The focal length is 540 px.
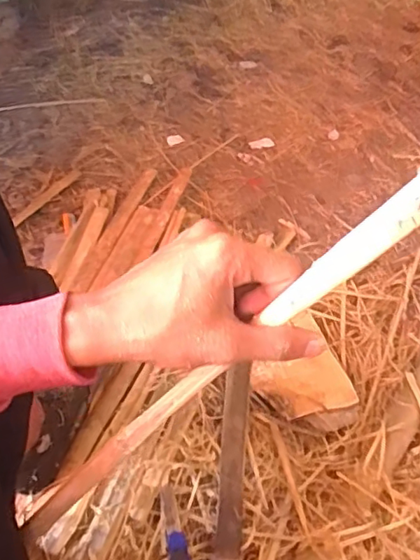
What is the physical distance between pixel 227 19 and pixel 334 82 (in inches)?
12.80

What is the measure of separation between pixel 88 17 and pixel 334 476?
3.731 ft

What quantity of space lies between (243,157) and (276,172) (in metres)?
0.071

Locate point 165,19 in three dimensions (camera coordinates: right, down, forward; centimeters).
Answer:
(-10.8, -62.0, 121.1)

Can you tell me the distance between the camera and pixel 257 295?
0.323 meters

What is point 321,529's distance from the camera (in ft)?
2.255

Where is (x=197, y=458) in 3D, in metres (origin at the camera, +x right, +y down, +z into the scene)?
(-0.020, 0.225, 0.738)

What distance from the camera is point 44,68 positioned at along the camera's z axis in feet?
3.726

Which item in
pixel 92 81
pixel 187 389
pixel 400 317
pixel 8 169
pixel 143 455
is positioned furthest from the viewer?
pixel 92 81

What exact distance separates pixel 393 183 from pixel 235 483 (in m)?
0.605

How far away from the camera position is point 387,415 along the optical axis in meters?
0.758

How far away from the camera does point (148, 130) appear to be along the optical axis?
107.2cm

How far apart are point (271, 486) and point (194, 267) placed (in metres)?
0.522

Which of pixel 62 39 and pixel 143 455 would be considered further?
pixel 62 39

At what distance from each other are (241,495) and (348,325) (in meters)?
0.288

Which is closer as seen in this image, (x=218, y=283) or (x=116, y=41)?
(x=218, y=283)

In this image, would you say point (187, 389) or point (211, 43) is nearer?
point (187, 389)

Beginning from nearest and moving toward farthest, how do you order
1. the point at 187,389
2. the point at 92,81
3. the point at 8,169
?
the point at 187,389 → the point at 8,169 → the point at 92,81

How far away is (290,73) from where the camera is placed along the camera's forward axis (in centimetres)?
114.6

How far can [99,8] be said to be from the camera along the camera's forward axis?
4.118 feet

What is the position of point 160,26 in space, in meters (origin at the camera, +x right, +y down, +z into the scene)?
(-0.120, -0.602, 1.209)

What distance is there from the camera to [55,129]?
1077mm

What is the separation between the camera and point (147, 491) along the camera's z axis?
28.02 inches
